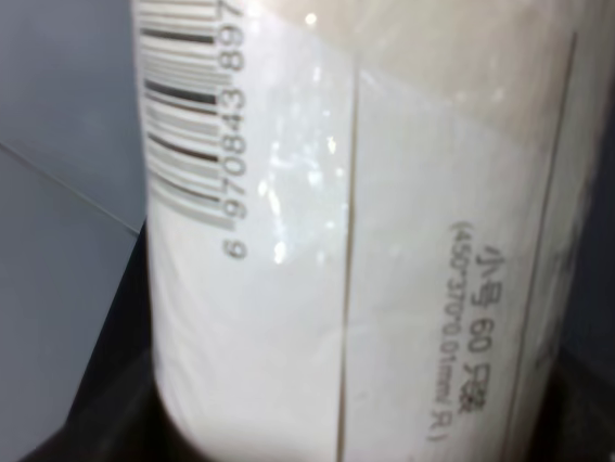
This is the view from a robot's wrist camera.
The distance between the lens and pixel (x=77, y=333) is 57 cm.
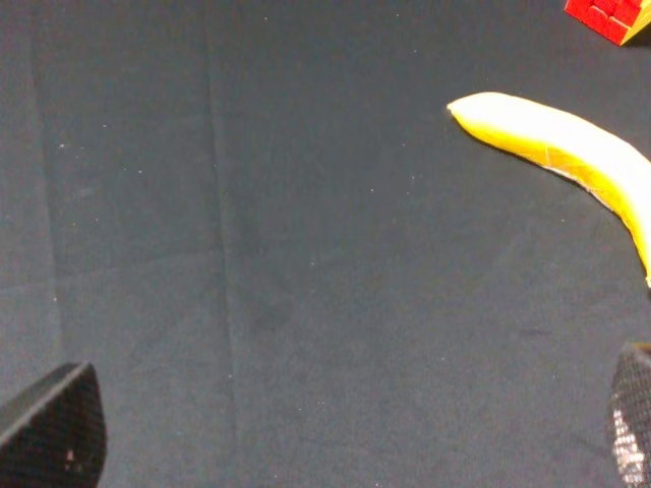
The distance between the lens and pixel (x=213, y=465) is 33 cm.
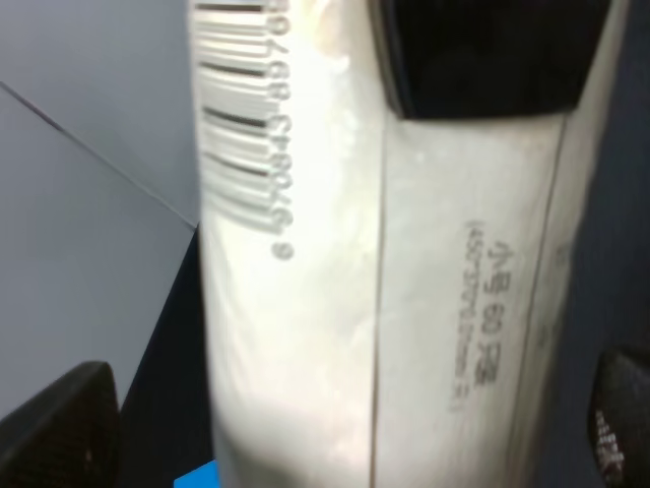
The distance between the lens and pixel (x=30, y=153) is 51 cm.
